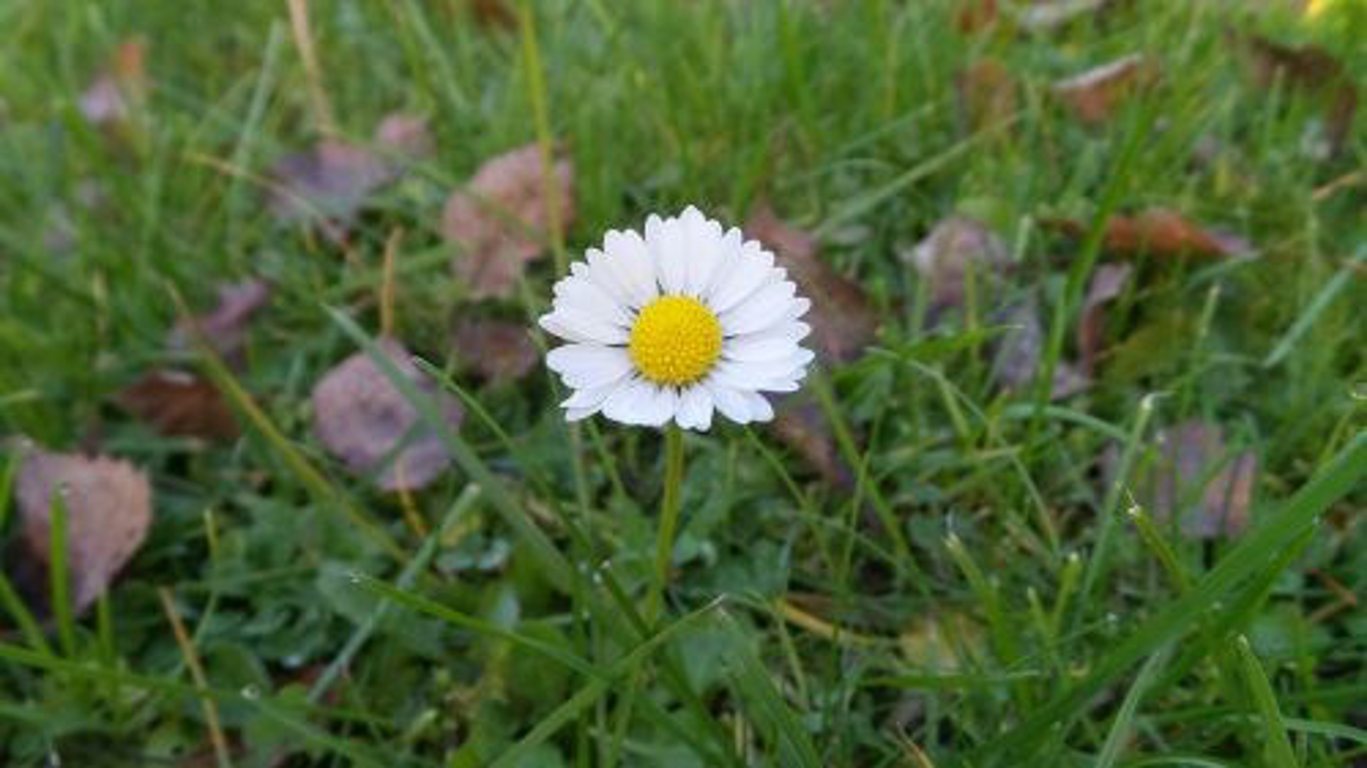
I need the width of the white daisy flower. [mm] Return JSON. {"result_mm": 24}
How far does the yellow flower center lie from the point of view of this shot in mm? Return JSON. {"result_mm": 183}
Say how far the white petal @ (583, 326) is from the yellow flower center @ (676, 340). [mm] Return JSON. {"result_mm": 9}
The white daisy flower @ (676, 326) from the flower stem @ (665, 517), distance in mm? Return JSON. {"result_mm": 18}
